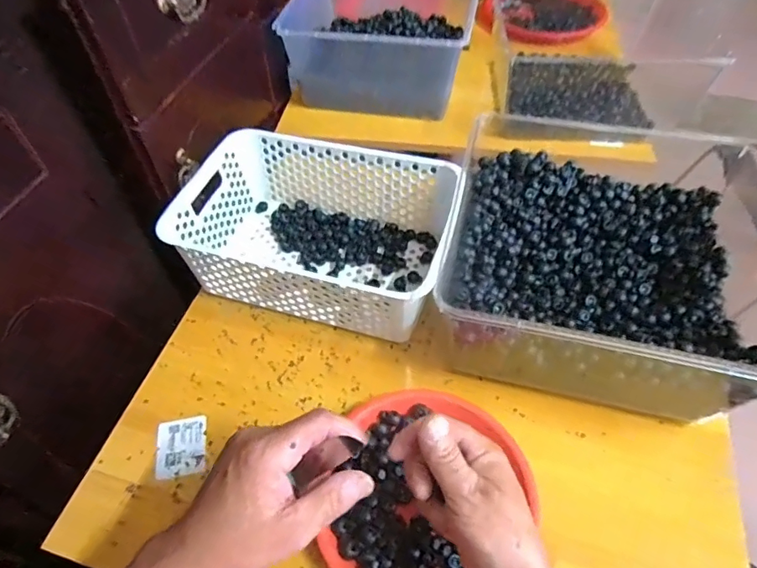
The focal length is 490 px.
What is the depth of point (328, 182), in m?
0.54
